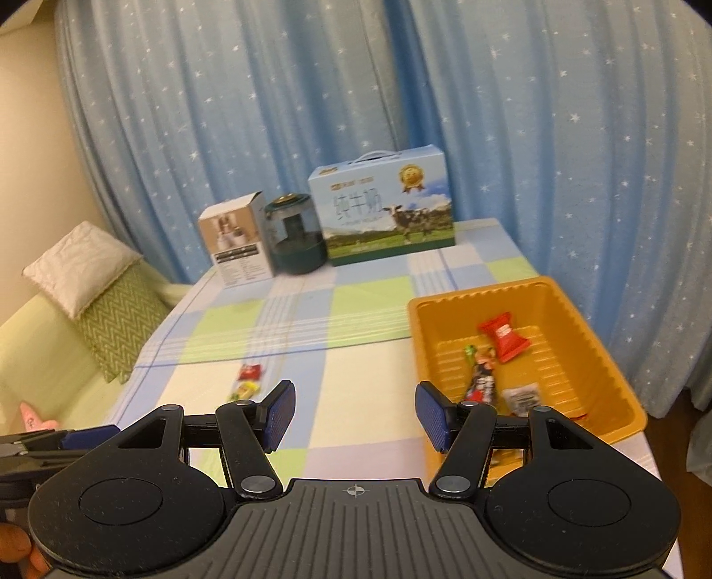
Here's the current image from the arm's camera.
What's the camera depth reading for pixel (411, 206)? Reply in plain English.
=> The camera sees pixel (411, 206) at a depth of 25.4 inches.
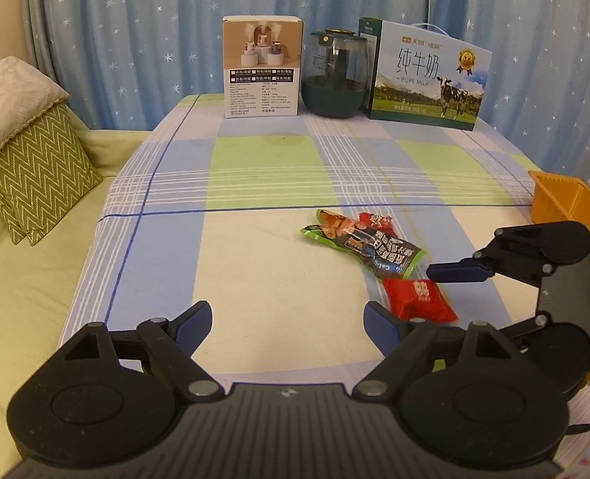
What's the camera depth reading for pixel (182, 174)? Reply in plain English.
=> The camera sees pixel (182, 174) at a depth of 13.6 inches.
